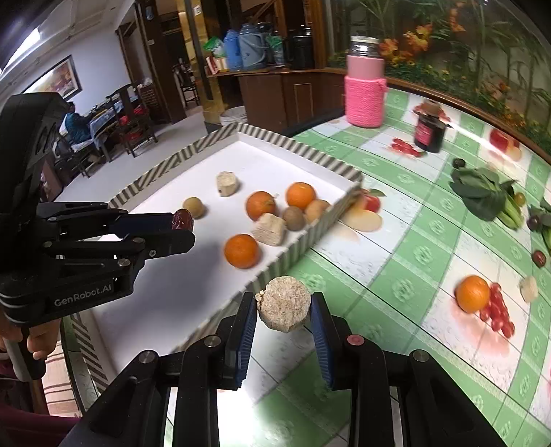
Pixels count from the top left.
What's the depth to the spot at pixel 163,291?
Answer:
Approximately 18.7 centimetres
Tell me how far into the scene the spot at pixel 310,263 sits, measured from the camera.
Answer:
Approximately 19.8 centimetres
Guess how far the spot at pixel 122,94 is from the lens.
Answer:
Approximately 189.9 centimetres
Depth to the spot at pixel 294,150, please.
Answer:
Approximately 27.5 centimetres
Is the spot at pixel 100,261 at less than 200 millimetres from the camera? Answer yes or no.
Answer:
Yes
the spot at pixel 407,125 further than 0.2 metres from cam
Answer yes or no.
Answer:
Yes
